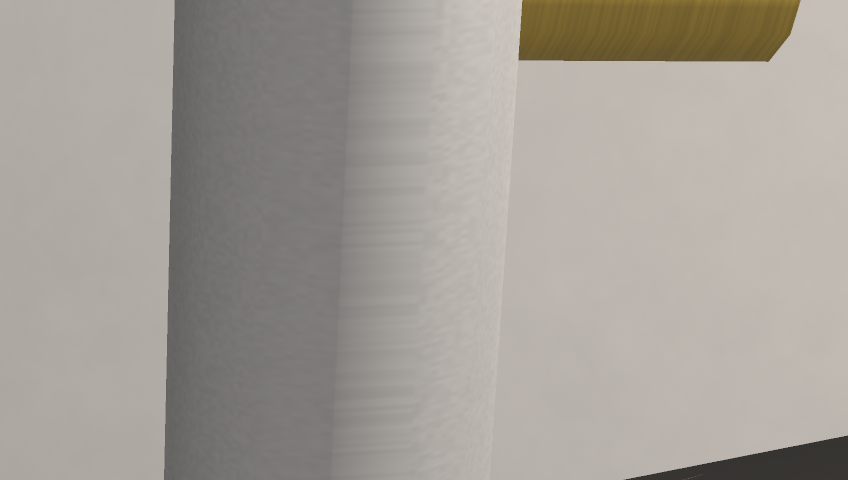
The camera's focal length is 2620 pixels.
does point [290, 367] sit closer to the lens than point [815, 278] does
yes
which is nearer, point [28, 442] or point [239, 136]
Point [239, 136].
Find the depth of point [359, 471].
About 46.3 cm from the camera.
